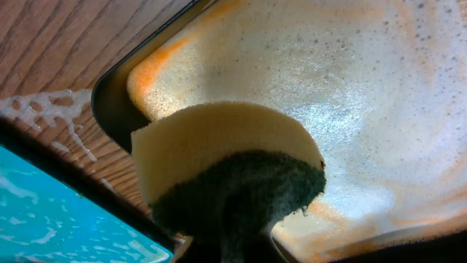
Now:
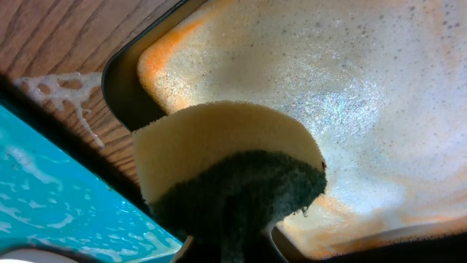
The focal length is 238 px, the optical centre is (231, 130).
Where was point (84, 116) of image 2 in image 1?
[76, 132]
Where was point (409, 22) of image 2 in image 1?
[384, 35]
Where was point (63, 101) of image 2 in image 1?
[55, 118]
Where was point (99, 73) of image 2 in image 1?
[90, 90]
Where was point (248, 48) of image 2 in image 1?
[233, 63]
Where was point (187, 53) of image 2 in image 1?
[175, 69]
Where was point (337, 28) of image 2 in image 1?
[317, 42]
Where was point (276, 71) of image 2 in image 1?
[261, 84]
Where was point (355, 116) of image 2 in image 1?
[340, 124]
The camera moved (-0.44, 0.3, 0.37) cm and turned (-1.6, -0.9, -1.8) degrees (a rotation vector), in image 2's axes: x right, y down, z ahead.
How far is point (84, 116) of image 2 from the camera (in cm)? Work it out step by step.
Same point in image 1: (76, 132)
Lens distortion: small
With the camera's turn undone = (76, 132) rotated by (1.6, 0.9, 1.8) degrees = (81, 121)
Shift in y = 121 − 116 = 5 px, too small to triangulate
Estimated depth ≈ 17.6 cm
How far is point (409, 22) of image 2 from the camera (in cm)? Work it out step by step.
Same point in image 1: (384, 35)
Lens distortion: small
With the camera's turn undone = (384, 35) rotated by (1.6, 0.9, 1.8) degrees = (394, 31)
Shift in x = 394 − 409 = -15 px
Pixels from centre = 394 − 231 = 163 px
Depth = (focal length × move right − pixels from centre × move ahead) ÷ shift = (238 × (-0.44) − 163 × 0.37) ÷ (-15) = (-104.72 − 60.31) ÷ (-15) = -165.03 ÷ (-15) = 11.0 cm
